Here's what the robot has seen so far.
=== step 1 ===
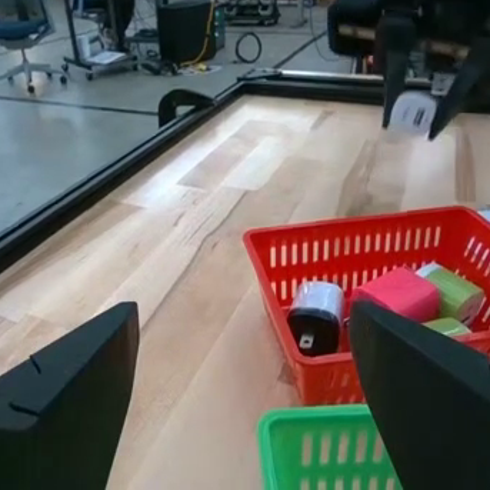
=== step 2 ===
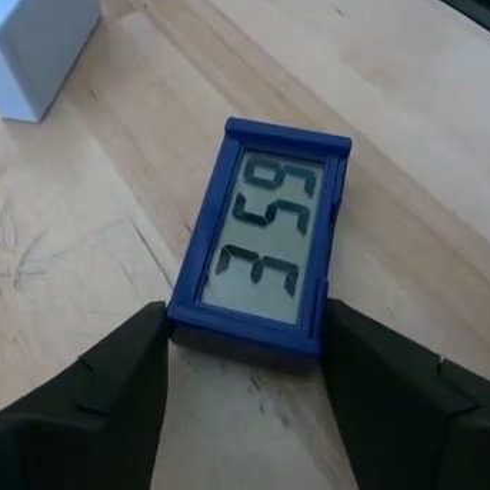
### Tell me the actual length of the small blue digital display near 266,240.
Looks like 2.4 inches.

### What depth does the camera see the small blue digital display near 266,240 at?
Approximately 4.4 inches.

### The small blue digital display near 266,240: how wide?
Roughly 1.3 inches.

